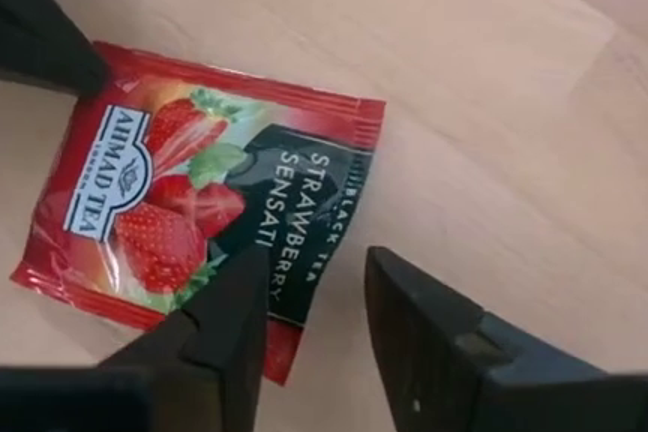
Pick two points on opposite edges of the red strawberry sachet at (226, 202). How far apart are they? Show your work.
Real span ≈ 7.1 cm
Edges: (63, 142), (336, 244)
Span in pixels = √((336 - 63)² + (244 - 142)²) = 291 px
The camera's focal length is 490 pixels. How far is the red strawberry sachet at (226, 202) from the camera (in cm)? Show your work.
Distance from the camera = focal length × real span / span in pixels = 490 × 7.1 / 291 = 12.0 cm
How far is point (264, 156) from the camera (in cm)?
11.2
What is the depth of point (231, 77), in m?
0.12
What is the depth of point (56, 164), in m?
0.12
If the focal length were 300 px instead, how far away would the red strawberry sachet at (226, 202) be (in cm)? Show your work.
Distance from the camera = focal length × real span / span in pixels = 300 × 7.1 / 291 = 7.3 cm
